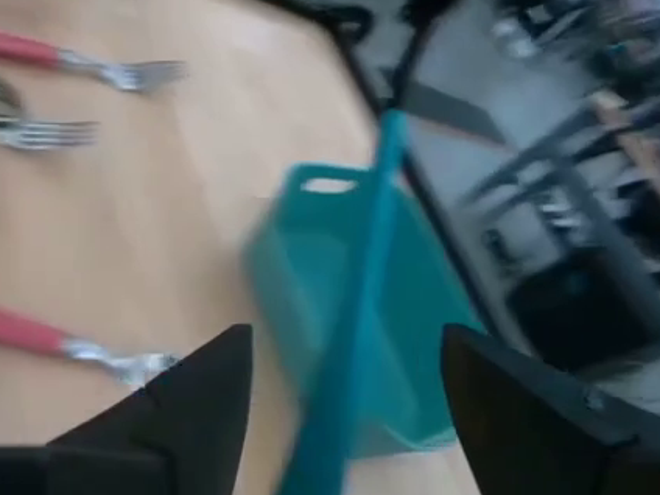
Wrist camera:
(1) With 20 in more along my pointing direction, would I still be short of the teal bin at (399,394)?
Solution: no
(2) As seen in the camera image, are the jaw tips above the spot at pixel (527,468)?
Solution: Yes.
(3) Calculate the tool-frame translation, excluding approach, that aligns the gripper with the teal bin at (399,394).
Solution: Move the gripper 0.068 m right and 0.185 m down.
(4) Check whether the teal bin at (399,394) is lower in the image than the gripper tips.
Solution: Yes.
